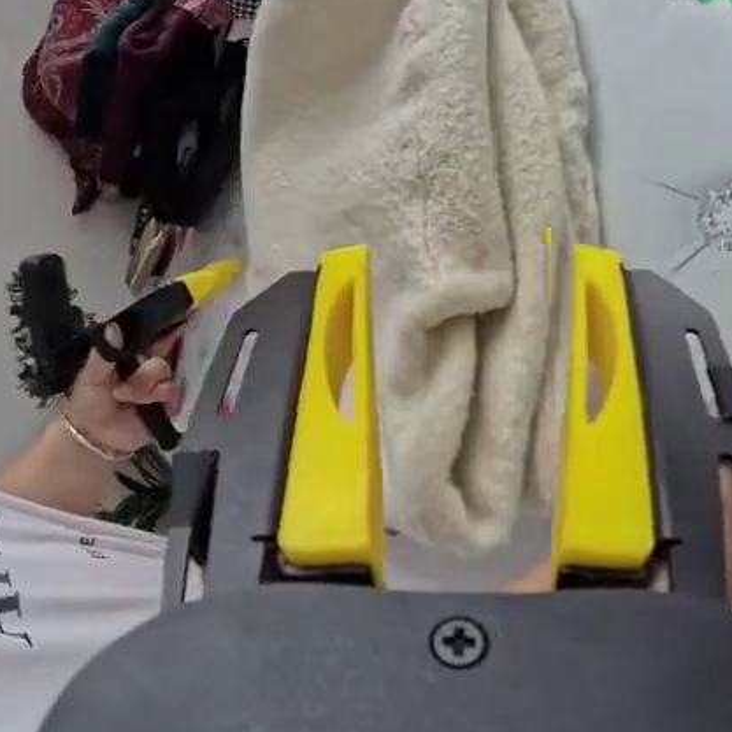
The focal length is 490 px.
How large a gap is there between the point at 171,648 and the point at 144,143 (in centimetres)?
117.7

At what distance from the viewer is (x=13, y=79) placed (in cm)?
167.0

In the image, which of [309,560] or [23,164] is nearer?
[309,560]

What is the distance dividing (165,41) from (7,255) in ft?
4.97

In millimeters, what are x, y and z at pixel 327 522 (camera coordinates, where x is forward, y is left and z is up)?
(70, 6, -22)

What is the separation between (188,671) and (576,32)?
403 mm

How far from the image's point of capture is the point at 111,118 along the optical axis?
906mm

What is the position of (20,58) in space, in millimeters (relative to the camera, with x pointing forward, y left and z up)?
(1660, 1647, 1267)

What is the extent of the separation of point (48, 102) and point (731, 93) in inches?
92.31

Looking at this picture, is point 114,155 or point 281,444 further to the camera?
point 114,155

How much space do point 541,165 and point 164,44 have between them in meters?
0.94

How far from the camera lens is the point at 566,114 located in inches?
10.63

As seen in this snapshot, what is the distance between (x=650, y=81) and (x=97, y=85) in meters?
1.02

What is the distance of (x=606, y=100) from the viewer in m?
0.27

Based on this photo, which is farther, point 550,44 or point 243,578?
point 550,44

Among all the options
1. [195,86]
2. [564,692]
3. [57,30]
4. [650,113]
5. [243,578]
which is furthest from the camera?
[57,30]

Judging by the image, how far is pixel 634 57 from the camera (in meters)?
0.24

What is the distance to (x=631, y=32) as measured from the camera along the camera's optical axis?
9.70 inches

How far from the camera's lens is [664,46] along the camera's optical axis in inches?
8.87

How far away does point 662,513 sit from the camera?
6.2 centimetres

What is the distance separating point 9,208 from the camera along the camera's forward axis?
5.851ft

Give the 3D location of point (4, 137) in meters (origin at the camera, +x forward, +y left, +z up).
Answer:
(1.711, 1.642, 0.890)

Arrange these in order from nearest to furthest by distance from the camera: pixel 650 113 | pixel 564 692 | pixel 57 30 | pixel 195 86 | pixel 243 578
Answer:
1. pixel 564 692
2. pixel 243 578
3. pixel 650 113
4. pixel 195 86
5. pixel 57 30
